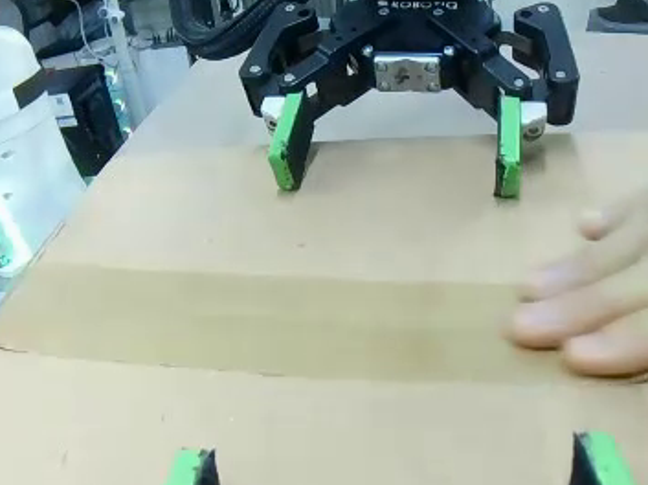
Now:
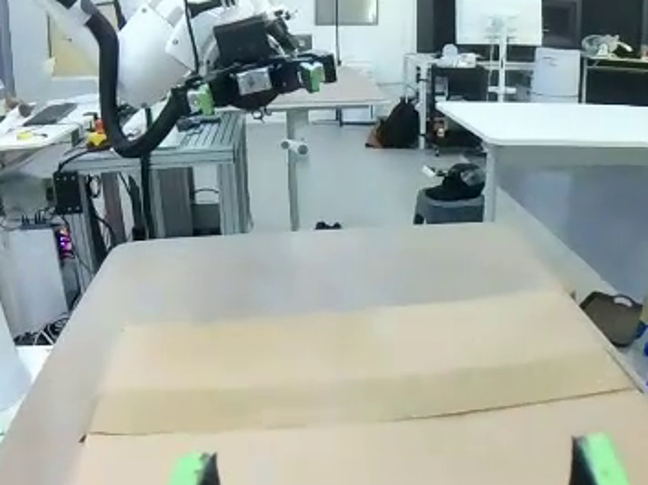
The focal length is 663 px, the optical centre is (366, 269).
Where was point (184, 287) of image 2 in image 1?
hidden
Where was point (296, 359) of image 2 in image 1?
[355, 216]
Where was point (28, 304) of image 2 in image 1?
hidden
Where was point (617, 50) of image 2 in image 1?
out of view
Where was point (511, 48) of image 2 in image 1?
out of view
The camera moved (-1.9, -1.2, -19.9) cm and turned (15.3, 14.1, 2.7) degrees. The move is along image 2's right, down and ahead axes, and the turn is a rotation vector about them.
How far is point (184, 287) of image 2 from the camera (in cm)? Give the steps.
Same point in image 1: hidden, so can't triangulate
Depth: about 79.6 cm
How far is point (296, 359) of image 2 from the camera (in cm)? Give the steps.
Same point in image 1: (355, 216)
Lens distortion: small
Corrected for the turn = (355, 216) rotated by (-15.3, -14.1, -2.7) degrees = (187, 401)
Parallax in x = 187 - 296 = -109 px
Pixels from centre = 187 - 366 = -179 px
Depth = (focal length * move right - pixels from centre * move ahead) / parallax = (663 * (-1.9) - (-179) * (-19.9)) / (-109) = (-1259.7 - 3562.1) / (-109) = -4821.8 / (-109) = 44.2 cm
